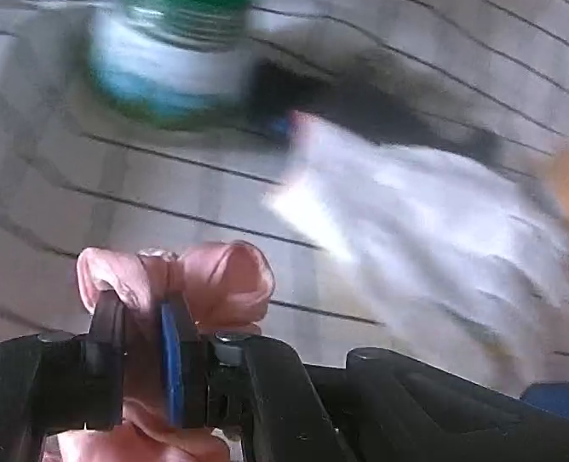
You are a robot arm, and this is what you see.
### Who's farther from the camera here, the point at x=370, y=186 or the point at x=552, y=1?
The point at x=552, y=1.

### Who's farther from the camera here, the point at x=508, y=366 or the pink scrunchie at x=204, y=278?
The point at x=508, y=366.

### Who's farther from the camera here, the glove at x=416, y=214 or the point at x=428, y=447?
The glove at x=416, y=214.

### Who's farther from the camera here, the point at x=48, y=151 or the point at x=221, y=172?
The point at x=221, y=172.

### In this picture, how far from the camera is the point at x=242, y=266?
6.2 inches.

